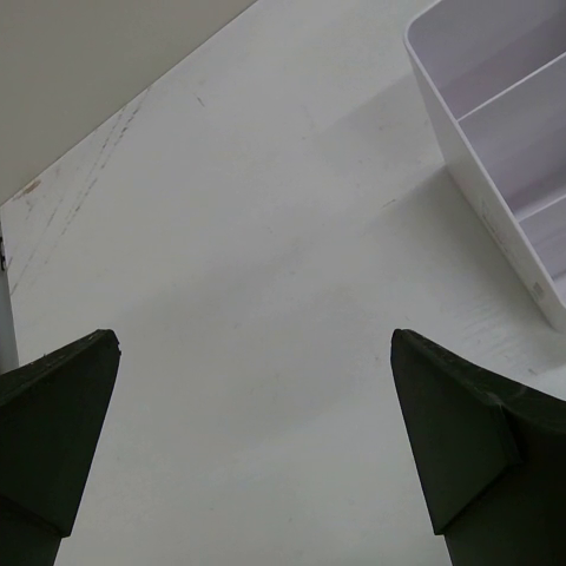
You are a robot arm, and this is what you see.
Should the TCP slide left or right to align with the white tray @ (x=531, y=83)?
right
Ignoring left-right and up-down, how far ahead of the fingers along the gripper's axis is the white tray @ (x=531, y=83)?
121 millimetres
